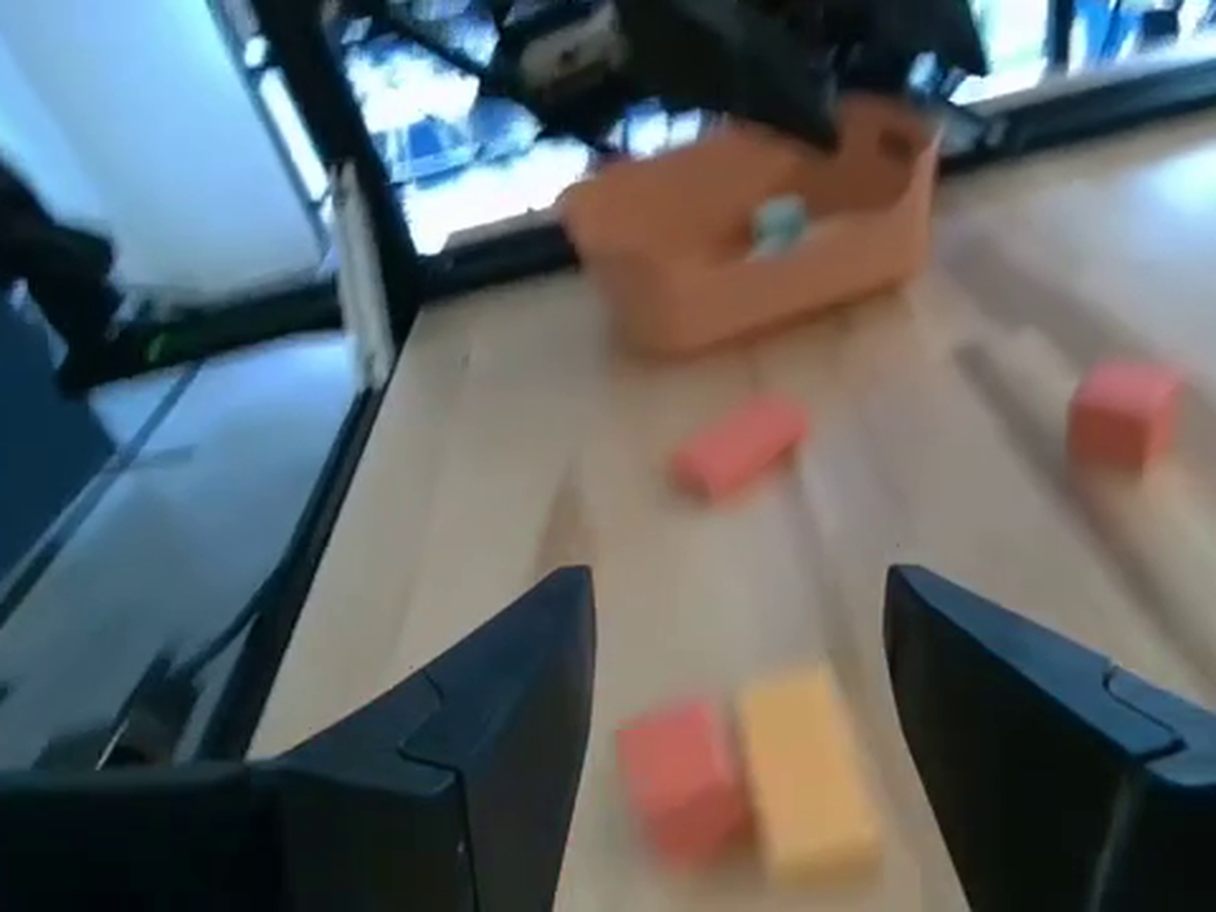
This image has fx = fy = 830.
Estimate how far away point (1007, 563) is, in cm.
29.5
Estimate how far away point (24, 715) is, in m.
1.67
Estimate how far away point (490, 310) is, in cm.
58.8
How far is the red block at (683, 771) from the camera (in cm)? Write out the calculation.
Real size ~ 4.4 cm
Endpoints: (666, 708), (708, 862)
Size in the image = sqrt((708 - 666)**2 + (862 - 708)**2) = 160 px
Distance = focal length * real size / size in the image = 830 * 4.4 / 160 = 22.8 cm
